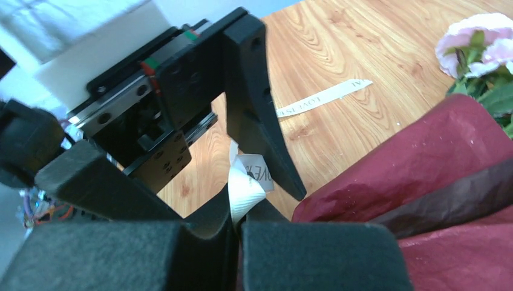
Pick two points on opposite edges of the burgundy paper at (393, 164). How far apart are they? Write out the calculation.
True span ≈ 18.6 cm
Opposite edges: (295, 208), (494, 120)
Span in pixels = √((494 − 295)² + (208 − 120)²) = 218 px
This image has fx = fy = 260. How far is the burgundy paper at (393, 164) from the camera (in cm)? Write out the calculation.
Depth = focal length × true span ÷ span in pixels = 260 × 18.6 ÷ 218 = 22.2 cm
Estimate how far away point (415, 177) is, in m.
0.222
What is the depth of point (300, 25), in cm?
48.5
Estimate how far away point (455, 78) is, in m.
0.323
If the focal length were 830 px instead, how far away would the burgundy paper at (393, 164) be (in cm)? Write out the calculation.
Depth = focal length × true span ÷ span in pixels = 830 × 18.6 ÷ 218 = 70.8 cm
